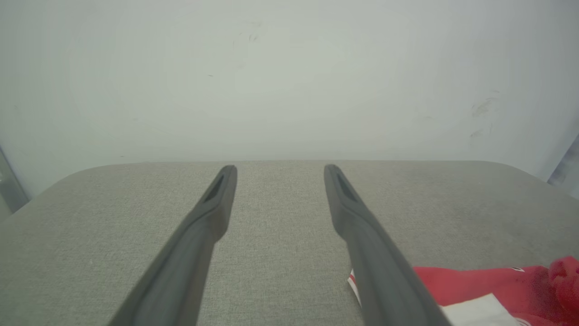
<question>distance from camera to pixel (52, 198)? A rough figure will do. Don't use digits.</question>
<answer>thirty-seven centimetres</answer>
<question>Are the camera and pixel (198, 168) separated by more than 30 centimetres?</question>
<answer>yes</answer>
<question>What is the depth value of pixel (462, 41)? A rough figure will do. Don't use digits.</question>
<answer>sixty centimetres</answer>
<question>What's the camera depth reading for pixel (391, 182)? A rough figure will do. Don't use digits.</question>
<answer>forty-four centimetres</answer>
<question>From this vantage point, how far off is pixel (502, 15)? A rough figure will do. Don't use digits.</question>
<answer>fifty-eight centimetres</answer>
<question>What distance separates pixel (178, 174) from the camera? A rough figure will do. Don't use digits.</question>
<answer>forty-four centimetres</answer>
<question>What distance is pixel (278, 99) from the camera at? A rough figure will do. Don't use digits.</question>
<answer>sixty-two centimetres</answer>
